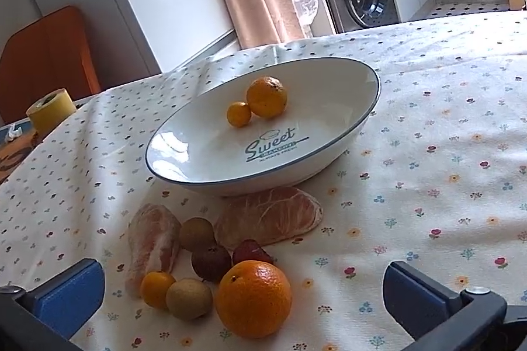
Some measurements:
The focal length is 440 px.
To increase the gap between the large orange seen at (x=253, y=293) and the smaller orange fruit seen at (x=156, y=282) by moving only the large orange seen at (x=253, y=293), do I sweep it left or right in the image?
Right.
If the arm is centered on the yellow tape roll and needs to be centered on the large orange seen at (x=253, y=293), does it move right or left in the camera view?
Right.
A tight bounding box around the smaller orange fruit seen at (x=156, y=282) must grow to also include the yellow tape roll. Which side edge has to be pushed outward, the left or right one?
Left.
In 'the smaller orange fruit seen at (x=156, y=282) is ___ the camera than the yellow tape roll', which phrase, closer to or farther from, would make the sentence wrong?
Farther from.
Suppose a cable pulls the large orange seen at (x=253, y=293) and the yellow tape roll toward the lens at the same speed. Does the large orange seen at (x=253, y=293) arrive first?
Yes.
